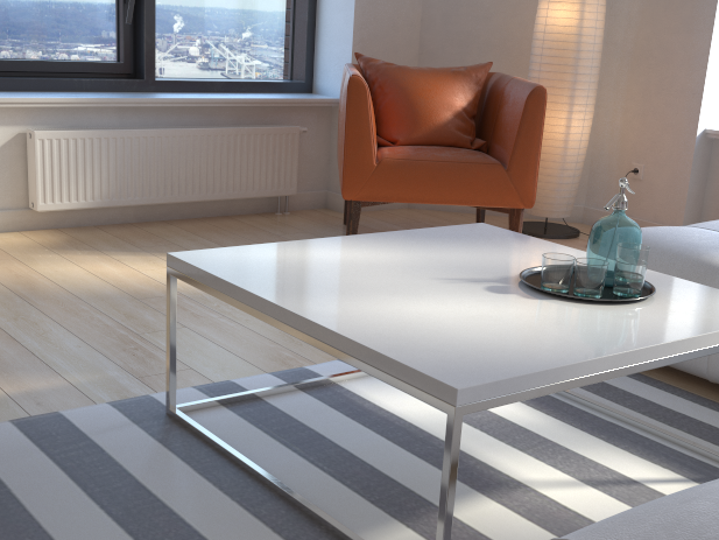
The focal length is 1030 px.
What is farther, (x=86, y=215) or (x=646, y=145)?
(x=646, y=145)

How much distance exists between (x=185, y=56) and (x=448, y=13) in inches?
55.8

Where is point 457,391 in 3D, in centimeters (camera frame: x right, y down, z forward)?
(17, 21, 177)

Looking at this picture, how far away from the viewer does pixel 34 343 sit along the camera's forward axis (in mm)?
3231

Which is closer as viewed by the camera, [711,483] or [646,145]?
[711,483]

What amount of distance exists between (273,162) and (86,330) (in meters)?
2.16

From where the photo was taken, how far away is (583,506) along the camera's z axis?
2318mm

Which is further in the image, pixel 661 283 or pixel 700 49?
pixel 700 49

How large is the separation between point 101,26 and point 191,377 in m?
2.67

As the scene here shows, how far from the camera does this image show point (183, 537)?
208 centimetres

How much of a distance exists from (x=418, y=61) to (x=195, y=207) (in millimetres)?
1493

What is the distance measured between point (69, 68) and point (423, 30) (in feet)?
6.19

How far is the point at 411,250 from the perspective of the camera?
2.81 meters

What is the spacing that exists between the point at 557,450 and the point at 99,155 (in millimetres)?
2923

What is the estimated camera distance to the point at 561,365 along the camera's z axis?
75.9 inches

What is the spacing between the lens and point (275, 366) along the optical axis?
3156mm

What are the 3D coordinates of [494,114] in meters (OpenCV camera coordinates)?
(0.64, -0.73, 4.95)

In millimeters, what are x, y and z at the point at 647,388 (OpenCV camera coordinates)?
(878, 362, 3127)

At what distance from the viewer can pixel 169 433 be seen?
102 inches

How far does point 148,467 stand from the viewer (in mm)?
2384

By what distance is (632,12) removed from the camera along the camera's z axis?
5.42 m

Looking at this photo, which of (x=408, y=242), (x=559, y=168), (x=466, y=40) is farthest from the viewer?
(x=466, y=40)

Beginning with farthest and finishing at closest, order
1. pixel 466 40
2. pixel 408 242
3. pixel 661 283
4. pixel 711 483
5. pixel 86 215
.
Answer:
pixel 466 40
pixel 86 215
pixel 408 242
pixel 661 283
pixel 711 483
